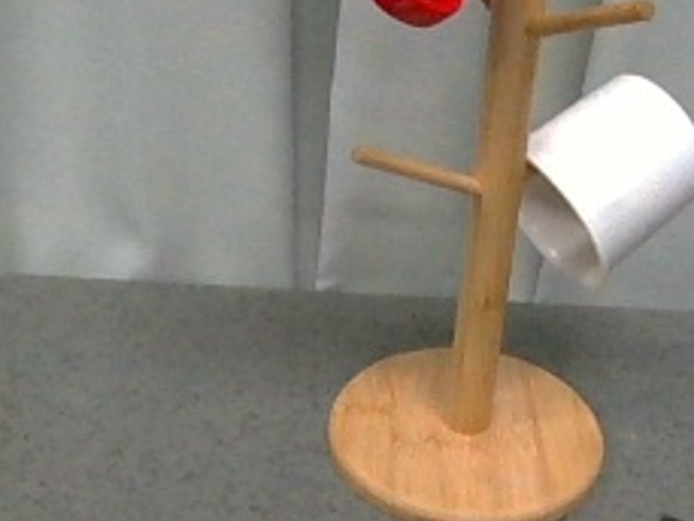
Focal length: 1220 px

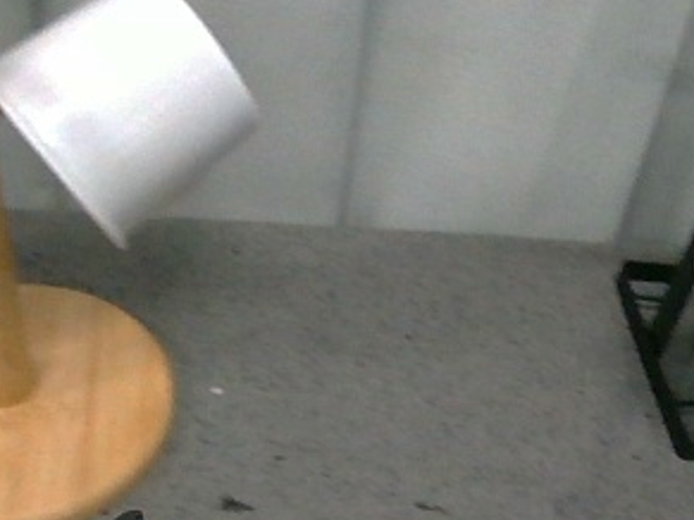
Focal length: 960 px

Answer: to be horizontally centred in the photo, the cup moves right.
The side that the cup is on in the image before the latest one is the right.
